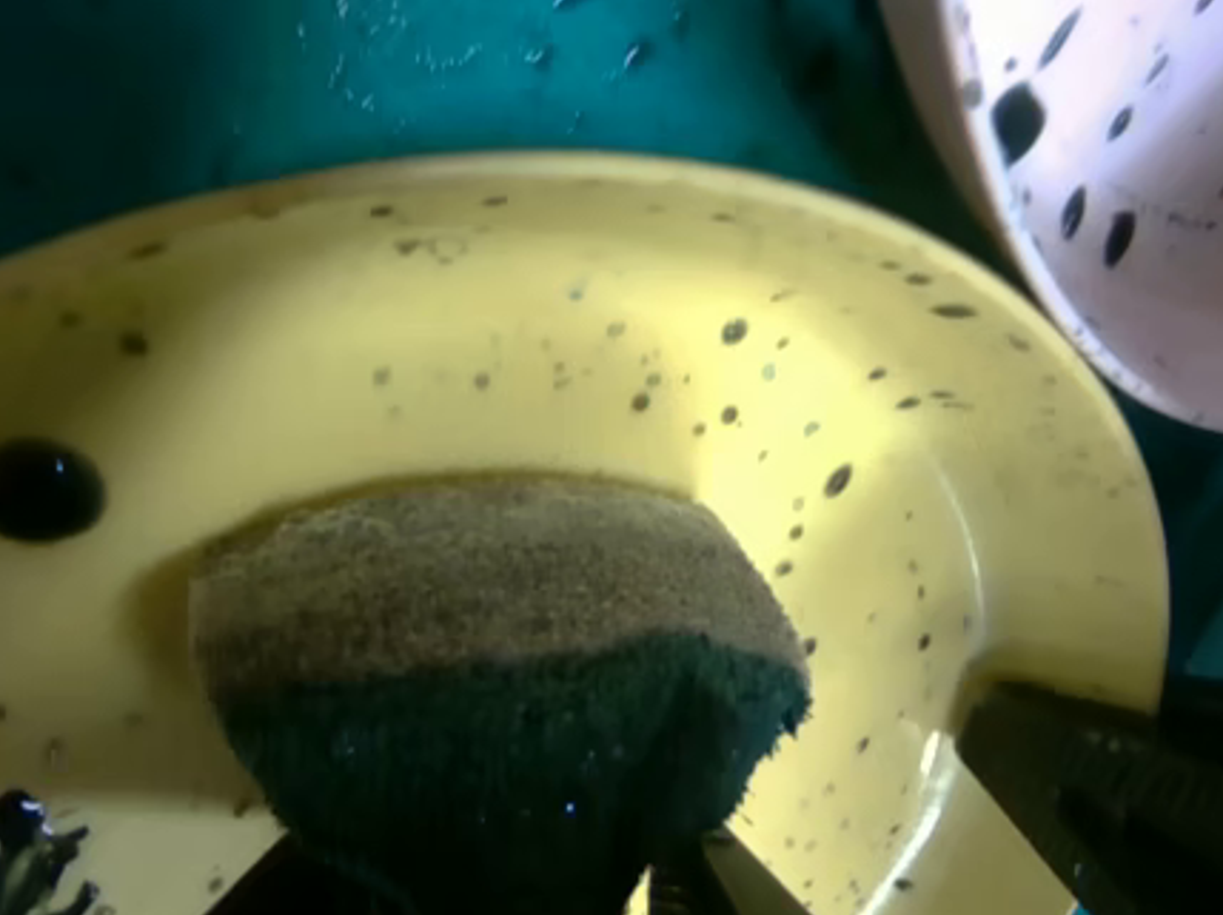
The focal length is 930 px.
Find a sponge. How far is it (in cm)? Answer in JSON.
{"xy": [497, 648], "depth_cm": 7.6}
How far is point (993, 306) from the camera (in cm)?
7.5
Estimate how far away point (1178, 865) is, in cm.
12.1
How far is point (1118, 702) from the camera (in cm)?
12.1
